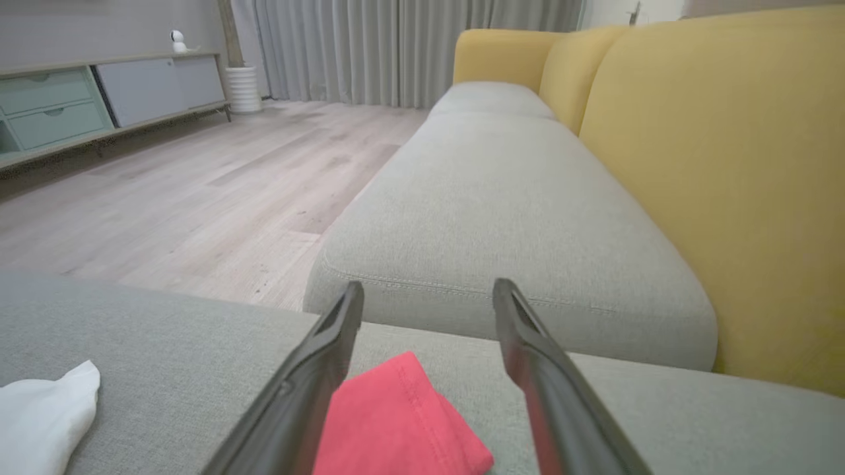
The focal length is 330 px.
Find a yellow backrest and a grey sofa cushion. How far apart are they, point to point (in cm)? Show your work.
Yellow backrest: pixel (714, 124), depth: about 48.4 cm
Grey sofa cushion: pixel (494, 202), depth: about 53.4 cm
Offset across the image: about 35.3 cm
Depth offset = 53.4 - 48.4 = 5.0 cm
Distance = sqrt(offset across the image^2 + depth offset^2) = sqrt(35.3^2 + 5.0^2) = 35.7 cm
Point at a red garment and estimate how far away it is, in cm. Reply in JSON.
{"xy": [397, 431], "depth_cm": 18.6}
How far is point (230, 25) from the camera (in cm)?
255.4
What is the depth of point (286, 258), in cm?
102.0
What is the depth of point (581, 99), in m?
1.23
